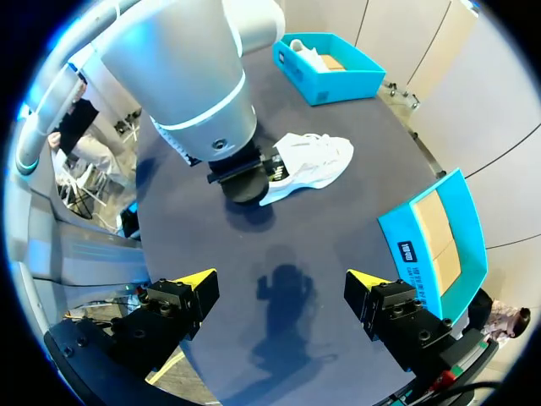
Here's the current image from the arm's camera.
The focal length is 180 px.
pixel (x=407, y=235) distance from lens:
12.7 inches.
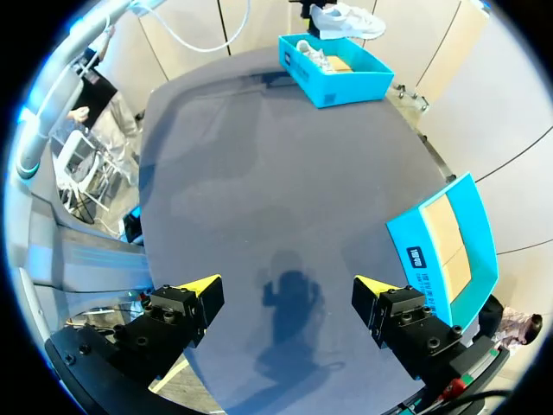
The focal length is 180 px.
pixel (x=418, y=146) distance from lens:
19.6 inches.
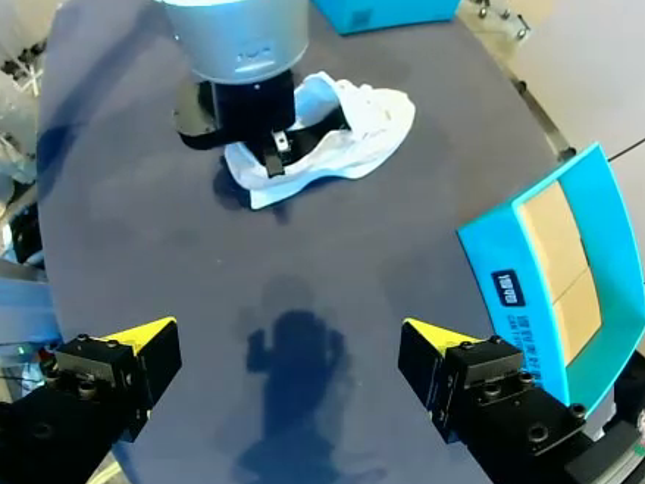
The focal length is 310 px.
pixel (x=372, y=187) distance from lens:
17.6 inches.
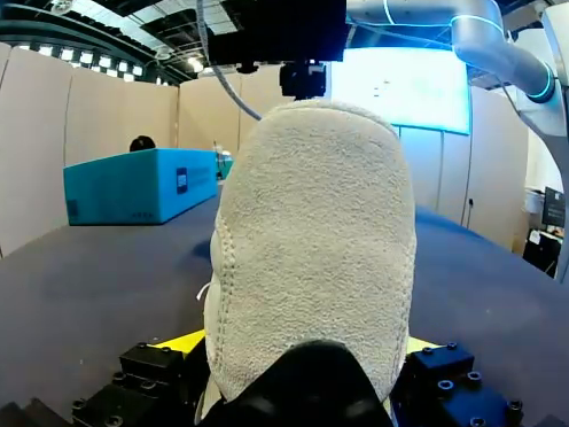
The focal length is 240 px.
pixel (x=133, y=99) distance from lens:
77.5 inches.
